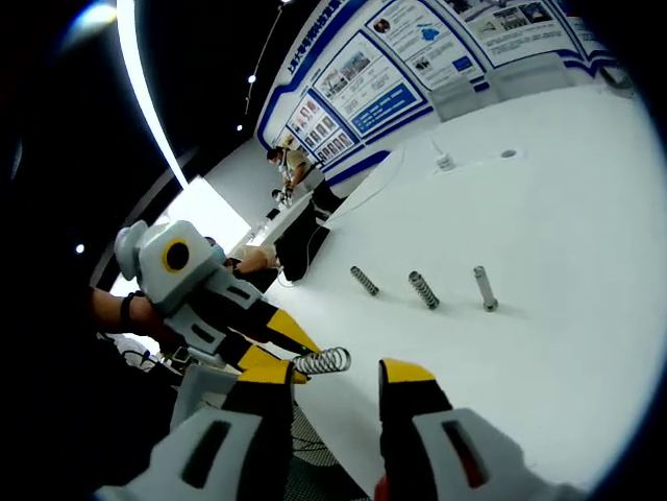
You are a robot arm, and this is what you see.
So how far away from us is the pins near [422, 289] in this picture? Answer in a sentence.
From the viewpoint of this photo, the pins near [422, 289] is 9.0 inches away.
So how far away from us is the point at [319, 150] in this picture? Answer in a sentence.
From the viewpoint of this photo, the point at [319, 150] is 133.2 inches away.
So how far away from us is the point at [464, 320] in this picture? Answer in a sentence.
From the viewpoint of this photo, the point at [464, 320] is 7.9 inches away.
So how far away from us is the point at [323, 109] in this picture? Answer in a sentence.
From the viewpoint of this photo, the point at [323, 109] is 99.7 inches away.
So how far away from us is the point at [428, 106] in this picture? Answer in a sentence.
From the viewpoint of this photo, the point at [428, 106] is 67.5 inches away.
